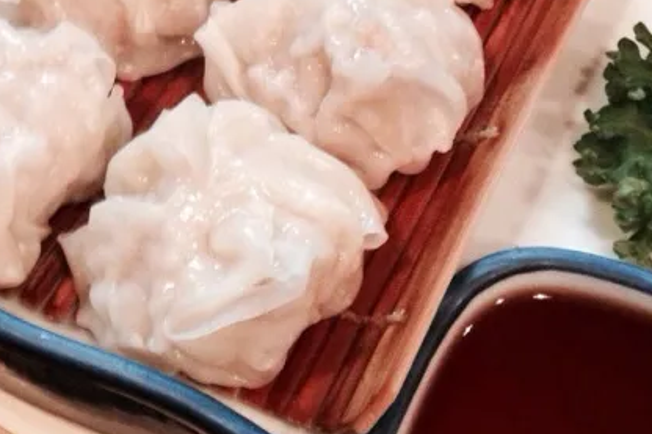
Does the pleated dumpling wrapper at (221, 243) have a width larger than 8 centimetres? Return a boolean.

false

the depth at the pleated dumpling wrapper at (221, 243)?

It's about 0.307 metres away.

